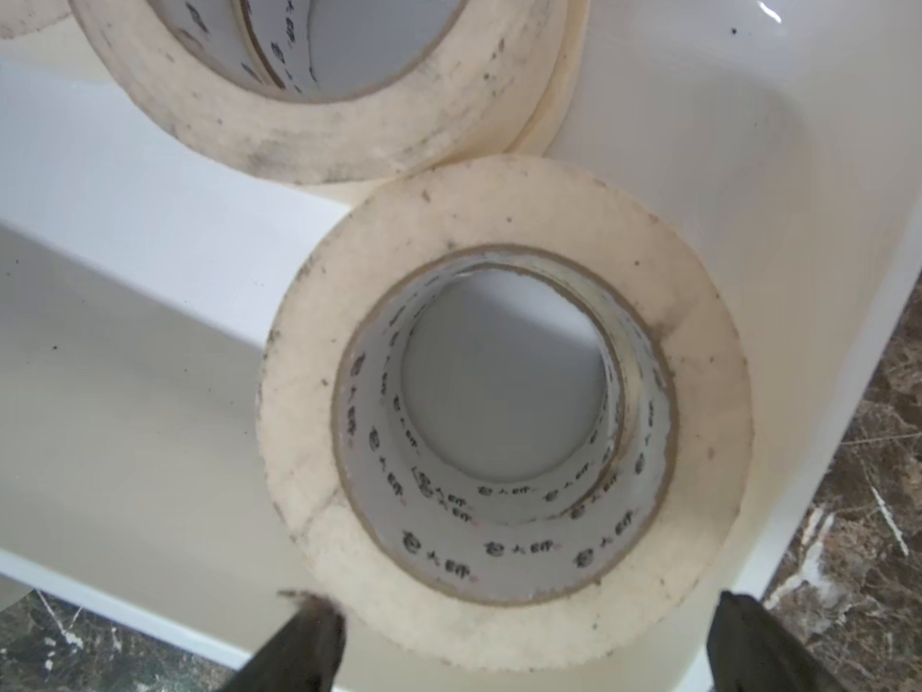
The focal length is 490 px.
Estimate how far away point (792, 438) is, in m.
0.122
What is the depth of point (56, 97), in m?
0.181
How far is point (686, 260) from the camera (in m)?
0.109
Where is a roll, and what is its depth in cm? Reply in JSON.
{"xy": [524, 573], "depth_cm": 12.8}
